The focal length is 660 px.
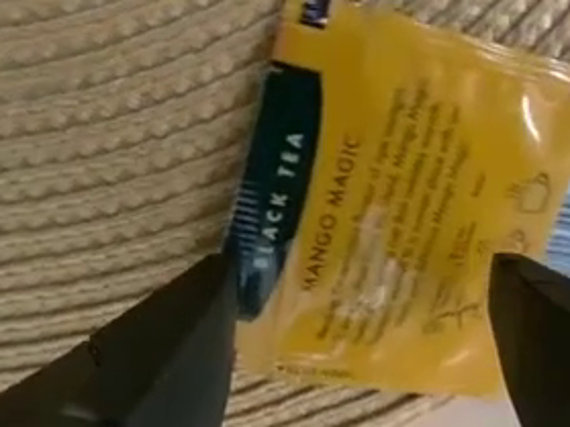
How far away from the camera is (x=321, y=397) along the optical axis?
0.129 m

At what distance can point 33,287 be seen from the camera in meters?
0.108

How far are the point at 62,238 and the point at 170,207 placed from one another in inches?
0.69

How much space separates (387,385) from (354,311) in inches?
0.74

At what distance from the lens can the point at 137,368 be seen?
68mm

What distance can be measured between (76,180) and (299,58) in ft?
0.127

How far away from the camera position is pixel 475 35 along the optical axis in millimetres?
103

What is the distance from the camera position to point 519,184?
0.359 feet

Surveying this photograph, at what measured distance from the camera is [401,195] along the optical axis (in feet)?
0.352

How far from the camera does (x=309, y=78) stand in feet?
0.328

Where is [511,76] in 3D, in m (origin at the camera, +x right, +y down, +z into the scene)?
(0.036, -0.022, 0.103)

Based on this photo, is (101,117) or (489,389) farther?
(489,389)

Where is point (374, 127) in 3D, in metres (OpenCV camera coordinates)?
(0.014, -0.014, 0.103)

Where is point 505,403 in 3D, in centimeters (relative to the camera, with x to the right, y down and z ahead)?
(4.6, 4.0, 13.9)

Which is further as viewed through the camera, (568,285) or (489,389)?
(489,389)

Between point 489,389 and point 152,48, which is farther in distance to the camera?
point 489,389

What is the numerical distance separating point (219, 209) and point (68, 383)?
4.8 centimetres

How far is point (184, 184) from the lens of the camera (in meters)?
0.106

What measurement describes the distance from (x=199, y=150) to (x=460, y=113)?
1.64 inches

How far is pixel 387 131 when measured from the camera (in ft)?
0.339

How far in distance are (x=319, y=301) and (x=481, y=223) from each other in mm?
30
